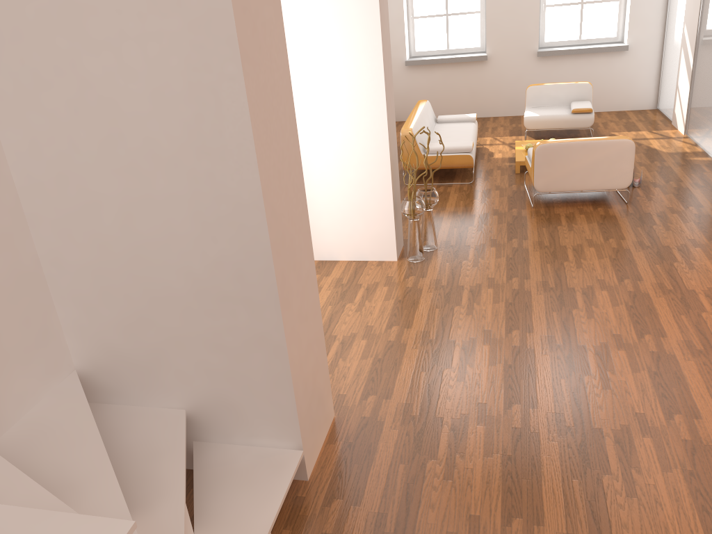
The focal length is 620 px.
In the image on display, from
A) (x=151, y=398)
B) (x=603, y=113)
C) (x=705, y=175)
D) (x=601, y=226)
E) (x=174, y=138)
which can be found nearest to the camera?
(x=174, y=138)

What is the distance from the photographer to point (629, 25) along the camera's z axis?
9.34 meters

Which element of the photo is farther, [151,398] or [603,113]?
[603,113]

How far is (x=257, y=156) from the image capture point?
2335 millimetres

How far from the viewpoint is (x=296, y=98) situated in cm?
487

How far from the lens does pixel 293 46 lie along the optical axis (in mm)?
4703

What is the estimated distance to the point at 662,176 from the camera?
666cm

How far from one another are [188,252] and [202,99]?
2.11 ft

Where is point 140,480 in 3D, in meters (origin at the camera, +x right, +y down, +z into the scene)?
(-0.89, 0.88, 2.54)

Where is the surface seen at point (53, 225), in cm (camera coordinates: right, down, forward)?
(-131, -18, 267)

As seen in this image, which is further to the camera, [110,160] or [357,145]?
[357,145]

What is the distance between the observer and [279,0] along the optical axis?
100 inches

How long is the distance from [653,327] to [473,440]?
1614 millimetres

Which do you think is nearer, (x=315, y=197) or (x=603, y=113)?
(x=315, y=197)

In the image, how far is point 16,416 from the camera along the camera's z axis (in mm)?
2651

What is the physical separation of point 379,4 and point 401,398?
9.20 feet

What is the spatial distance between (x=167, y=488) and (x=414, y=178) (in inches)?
125

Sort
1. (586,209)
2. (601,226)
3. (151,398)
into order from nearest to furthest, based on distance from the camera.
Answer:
1. (151,398)
2. (601,226)
3. (586,209)

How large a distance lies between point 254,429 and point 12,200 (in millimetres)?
1462

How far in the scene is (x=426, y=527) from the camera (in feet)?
8.70

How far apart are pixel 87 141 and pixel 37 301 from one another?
802 millimetres

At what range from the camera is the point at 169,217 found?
2.53 meters

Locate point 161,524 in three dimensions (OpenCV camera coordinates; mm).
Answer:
(-728, 965, 2310)
